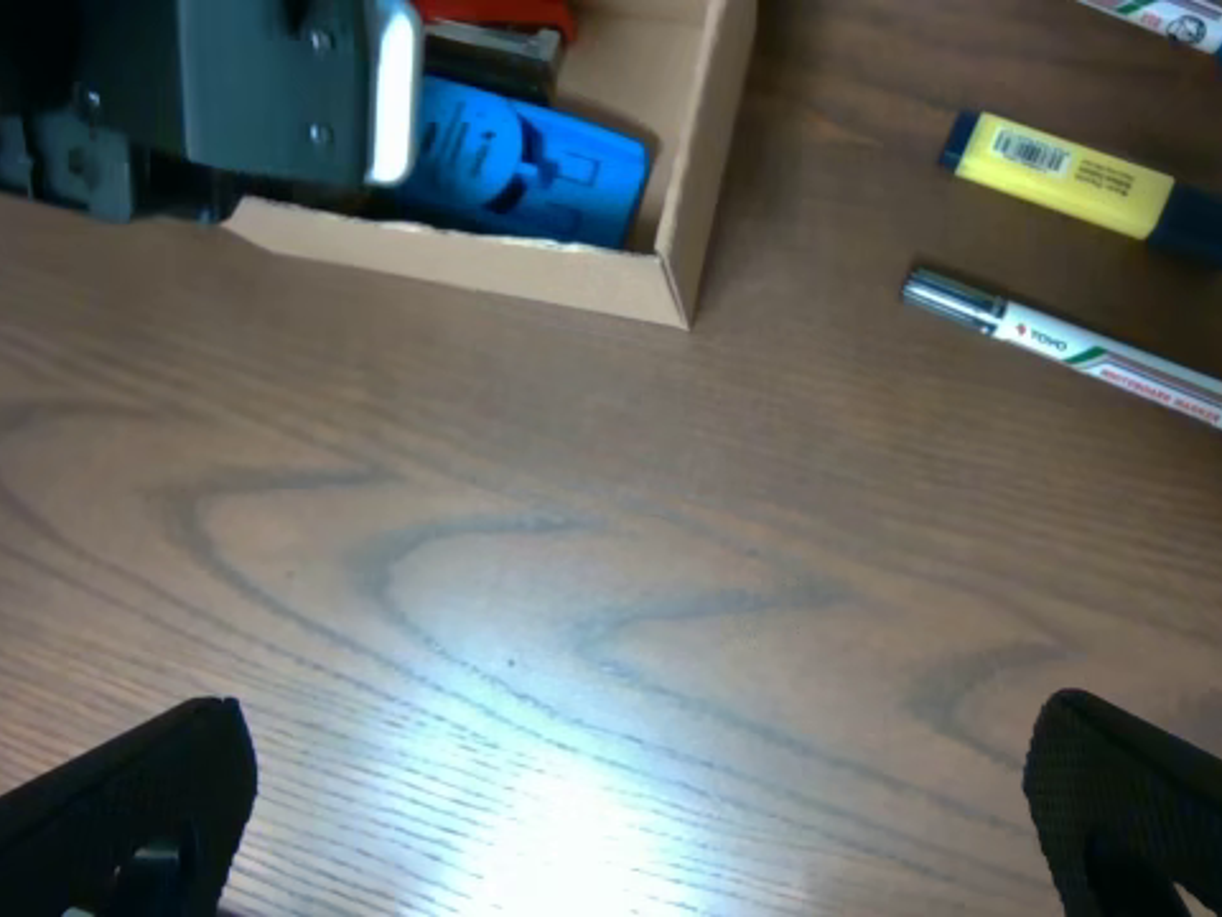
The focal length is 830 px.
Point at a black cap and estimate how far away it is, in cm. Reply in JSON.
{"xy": [1207, 230], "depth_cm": 30.1}
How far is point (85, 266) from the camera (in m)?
0.381
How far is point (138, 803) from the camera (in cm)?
7.7
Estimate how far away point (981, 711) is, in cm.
31.6
